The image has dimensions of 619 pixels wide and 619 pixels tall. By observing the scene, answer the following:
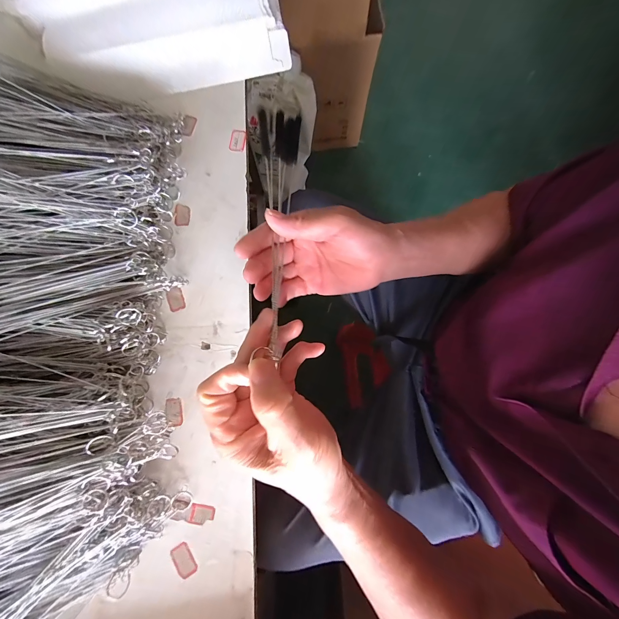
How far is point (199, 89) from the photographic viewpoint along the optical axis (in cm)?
45.0

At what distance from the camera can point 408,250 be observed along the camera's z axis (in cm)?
27.2

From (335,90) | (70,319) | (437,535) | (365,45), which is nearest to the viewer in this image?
(70,319)

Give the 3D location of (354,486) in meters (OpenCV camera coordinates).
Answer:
(0.036, 0.144, 0.221)

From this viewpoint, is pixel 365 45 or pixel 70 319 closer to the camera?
pixel 70 319

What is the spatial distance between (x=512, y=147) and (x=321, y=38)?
2.915 feet

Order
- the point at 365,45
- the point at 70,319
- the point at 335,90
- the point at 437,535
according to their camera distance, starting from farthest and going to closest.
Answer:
the point at 335,90 → the point at 365,45 → the point at 437,535 → the point at 70,319

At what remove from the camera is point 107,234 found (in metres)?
0.352

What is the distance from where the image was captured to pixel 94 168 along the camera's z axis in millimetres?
342

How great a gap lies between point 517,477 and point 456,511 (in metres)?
0.215

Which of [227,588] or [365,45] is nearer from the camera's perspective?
[227,588]

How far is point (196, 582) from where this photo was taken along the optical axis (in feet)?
1.085

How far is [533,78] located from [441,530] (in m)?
1.712

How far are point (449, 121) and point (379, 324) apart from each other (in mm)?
1098

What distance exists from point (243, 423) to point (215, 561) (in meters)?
0.280

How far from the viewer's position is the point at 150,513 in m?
0.322

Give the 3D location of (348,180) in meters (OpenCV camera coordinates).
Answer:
(0.183, -0.605, 1.268)

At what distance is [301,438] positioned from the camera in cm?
17.3

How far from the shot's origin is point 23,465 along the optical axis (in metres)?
0.277

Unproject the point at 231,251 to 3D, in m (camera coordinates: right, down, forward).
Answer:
(-0.116, -0.086, 0.403)

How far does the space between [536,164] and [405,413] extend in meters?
1.327

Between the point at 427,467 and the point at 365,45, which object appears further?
the point at 365,45

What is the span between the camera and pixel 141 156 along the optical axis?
357 mm
